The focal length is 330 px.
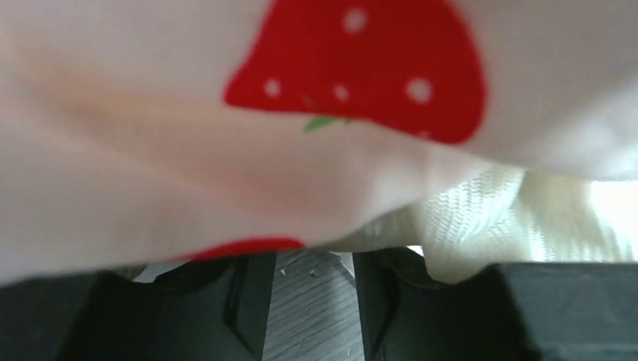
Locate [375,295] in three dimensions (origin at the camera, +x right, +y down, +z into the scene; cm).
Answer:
(1.4, 2.7, 7.7)

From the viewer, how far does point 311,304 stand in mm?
157

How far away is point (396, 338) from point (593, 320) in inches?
1.43

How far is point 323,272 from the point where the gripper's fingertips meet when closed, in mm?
29

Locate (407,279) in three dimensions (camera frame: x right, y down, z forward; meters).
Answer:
(0.019, 0.021, 0.070)

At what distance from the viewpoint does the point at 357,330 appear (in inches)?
6.31

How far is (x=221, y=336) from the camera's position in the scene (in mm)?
61

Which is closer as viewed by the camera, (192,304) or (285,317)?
(192,304)

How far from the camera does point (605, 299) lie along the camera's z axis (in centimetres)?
3.2

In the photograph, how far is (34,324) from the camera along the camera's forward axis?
0.100 feet

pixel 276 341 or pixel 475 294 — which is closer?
pixel 475 294

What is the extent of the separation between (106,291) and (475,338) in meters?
0.040

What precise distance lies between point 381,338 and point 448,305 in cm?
3.3

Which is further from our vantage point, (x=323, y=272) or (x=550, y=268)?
(x=323, y=272)

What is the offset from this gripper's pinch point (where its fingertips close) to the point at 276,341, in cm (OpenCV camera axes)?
(-1.7, 5.6, 0.2)

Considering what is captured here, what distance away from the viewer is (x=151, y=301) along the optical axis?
41mm

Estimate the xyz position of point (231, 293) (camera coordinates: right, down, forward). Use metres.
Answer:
(-0.018, 0.023, 0.067)

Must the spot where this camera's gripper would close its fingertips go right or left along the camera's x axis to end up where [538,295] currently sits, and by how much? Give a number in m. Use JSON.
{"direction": "right", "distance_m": 0.024}

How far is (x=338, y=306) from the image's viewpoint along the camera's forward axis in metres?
0.160

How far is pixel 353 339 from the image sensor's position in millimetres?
159

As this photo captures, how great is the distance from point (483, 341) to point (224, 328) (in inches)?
1.79

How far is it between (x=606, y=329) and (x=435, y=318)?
21 mm

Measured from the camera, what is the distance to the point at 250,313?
8.3 centimetres
